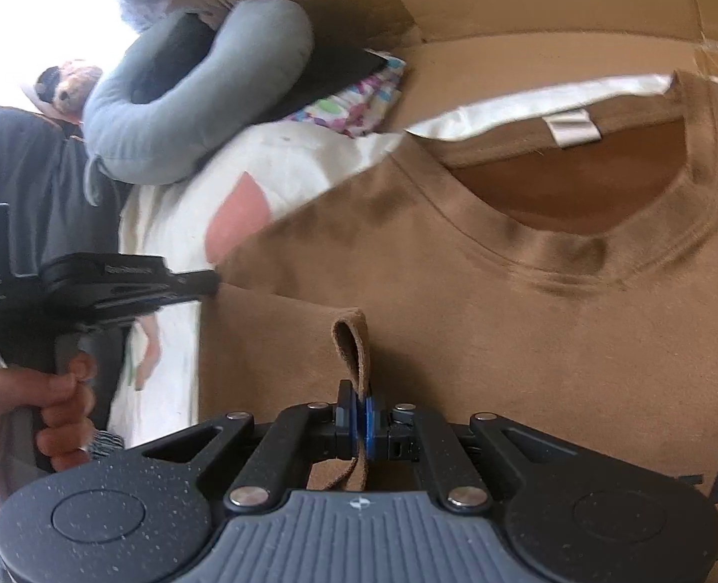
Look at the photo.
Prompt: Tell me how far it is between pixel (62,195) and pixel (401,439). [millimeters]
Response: I'd say 487 millimeters.

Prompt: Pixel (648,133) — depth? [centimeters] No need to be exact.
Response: 13 centimeters from the camera.

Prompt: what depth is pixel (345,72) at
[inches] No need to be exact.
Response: Roughly 12 inches from the viewpoint.

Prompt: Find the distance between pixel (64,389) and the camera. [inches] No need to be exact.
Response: Approximately 6 inches.

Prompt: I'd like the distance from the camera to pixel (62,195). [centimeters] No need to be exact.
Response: I'd say 34 centimeters.

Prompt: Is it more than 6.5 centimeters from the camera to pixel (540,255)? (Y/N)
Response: Y

